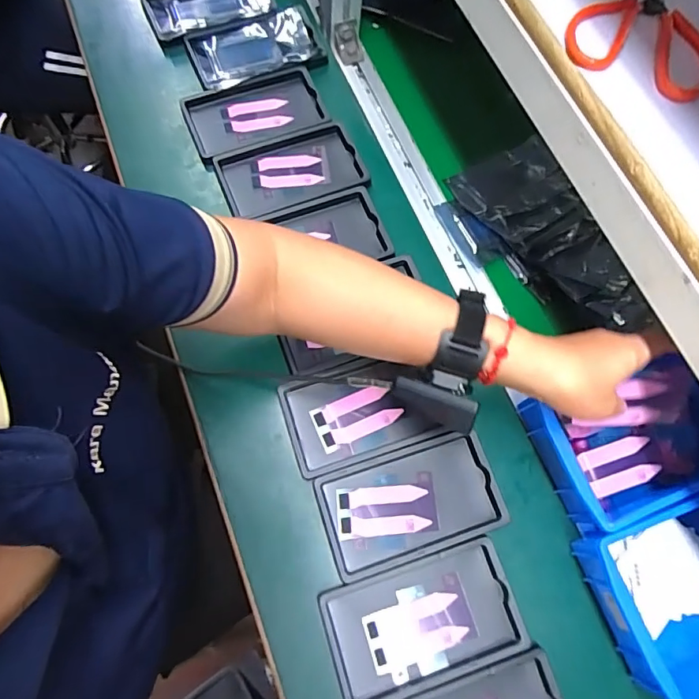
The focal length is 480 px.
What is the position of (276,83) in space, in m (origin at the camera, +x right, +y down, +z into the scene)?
(-0.089, -0.325, 0.591)

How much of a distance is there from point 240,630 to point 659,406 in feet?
2.60

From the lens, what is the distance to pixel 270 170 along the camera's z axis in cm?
55.2

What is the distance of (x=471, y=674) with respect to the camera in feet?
1.30

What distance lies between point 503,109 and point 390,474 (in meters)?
0.61

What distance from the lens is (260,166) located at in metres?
0.55

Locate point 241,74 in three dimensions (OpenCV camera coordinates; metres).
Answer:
(-0.131, -0.333, 0.585)

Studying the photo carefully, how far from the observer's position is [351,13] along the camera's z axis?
0.58 metres

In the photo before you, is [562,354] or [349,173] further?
[349,173]

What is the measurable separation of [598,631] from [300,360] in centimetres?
35.8

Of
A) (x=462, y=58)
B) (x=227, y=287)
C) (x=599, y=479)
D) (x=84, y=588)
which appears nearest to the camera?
(x=84, y=588)

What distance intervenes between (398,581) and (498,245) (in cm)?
35.6

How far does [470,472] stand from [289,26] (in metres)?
0.57

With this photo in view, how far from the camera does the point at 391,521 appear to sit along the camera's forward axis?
43.7cm

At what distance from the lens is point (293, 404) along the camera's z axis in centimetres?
46.2

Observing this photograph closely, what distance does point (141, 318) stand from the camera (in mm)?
281

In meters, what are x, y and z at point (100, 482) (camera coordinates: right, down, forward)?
(-0.138, 0.073, 0.267)

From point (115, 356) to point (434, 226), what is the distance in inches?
15.34

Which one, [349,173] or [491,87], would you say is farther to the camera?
[491,87]

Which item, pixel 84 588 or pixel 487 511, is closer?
pixel 84 588

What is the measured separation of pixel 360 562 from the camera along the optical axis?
16.63 inches

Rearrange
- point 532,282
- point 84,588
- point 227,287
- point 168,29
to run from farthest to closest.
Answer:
point 168,29
point 532,282
point 227,287
point 84,588

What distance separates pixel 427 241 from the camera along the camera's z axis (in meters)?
0.55
